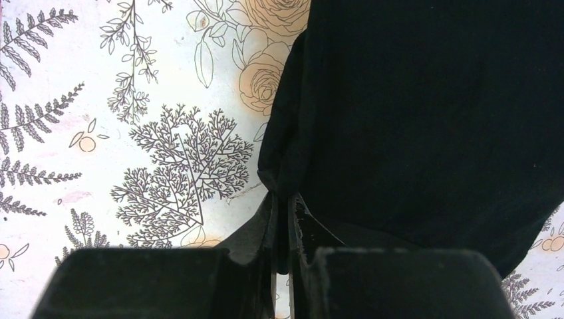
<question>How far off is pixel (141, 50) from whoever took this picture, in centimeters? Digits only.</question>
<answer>12.9</answer>
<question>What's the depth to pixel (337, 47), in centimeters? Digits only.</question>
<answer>13.8</answer>
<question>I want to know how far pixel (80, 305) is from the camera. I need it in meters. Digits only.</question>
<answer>0.030</answer>
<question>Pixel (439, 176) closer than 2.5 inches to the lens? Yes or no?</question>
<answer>No.</answer>
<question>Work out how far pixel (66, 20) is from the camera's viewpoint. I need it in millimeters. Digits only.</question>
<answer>123</answer>
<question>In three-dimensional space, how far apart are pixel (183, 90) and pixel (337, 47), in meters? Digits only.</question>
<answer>0.076</answer>
